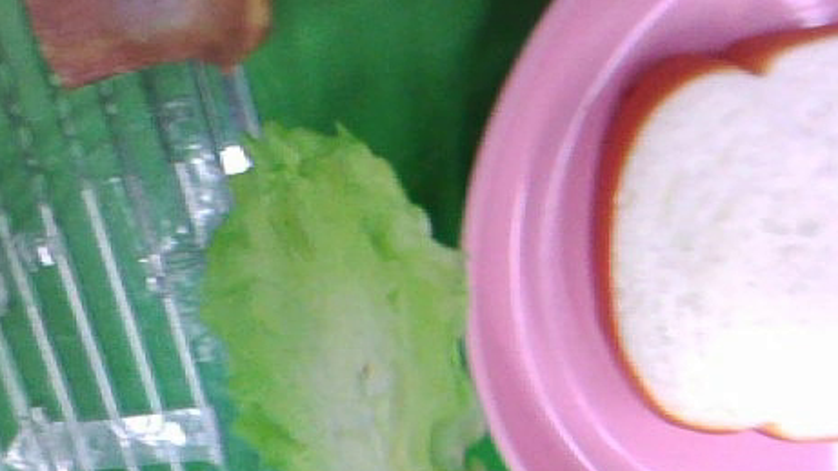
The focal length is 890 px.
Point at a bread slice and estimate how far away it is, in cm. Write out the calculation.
Location: (822, 240)
Endpoints: (824, 31), (824, 437)
Size in the image = 437 - 31 = 406 px
Actual size: about 9.9 cm
Distance = focal length * actual size / size in the image = 890 * 9.9 / 406 = 21.7 cm
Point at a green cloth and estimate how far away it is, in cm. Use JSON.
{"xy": [408, 13], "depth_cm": 21.6}
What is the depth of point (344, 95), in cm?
22.0
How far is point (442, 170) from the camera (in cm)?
22.7
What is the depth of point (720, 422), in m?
0.227
